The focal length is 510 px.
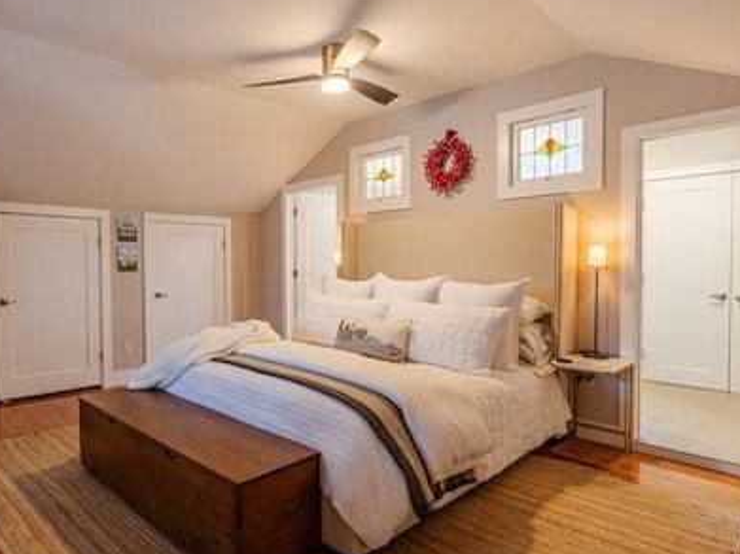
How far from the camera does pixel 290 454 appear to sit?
209 cm

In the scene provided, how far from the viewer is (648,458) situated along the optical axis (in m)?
3.55

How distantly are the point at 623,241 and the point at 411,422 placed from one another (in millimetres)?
2235

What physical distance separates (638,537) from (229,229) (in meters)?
4.82

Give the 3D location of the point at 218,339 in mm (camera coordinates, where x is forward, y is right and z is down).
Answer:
(3204, -993, 406)

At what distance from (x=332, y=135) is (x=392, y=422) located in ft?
12.6

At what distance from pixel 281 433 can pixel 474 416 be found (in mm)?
966

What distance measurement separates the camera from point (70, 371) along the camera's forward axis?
467cm

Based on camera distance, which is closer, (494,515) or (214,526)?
(214,526)

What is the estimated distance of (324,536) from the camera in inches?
84.5

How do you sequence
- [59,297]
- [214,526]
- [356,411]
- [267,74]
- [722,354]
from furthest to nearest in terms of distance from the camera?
[722,354] > [59,297] > [267,74] > [356,411] > [214,526]

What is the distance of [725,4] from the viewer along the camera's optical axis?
225cm

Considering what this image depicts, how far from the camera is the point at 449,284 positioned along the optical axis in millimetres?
3811

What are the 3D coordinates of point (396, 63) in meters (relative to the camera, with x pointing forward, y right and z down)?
(3.78, 0.16, -1.55)

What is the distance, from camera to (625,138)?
3674 mm

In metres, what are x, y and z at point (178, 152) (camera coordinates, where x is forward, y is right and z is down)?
(4.67, -1.83, -1.18)

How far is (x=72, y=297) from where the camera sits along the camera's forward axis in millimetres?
4642

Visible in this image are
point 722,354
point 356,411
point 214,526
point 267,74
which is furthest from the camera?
point 722,354

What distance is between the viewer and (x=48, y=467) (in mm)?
2866

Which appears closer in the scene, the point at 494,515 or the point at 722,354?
the point at 494,515

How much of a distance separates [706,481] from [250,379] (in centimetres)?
270

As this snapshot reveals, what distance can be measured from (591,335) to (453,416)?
5.99ft

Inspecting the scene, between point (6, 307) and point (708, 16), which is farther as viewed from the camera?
point (6, 307)
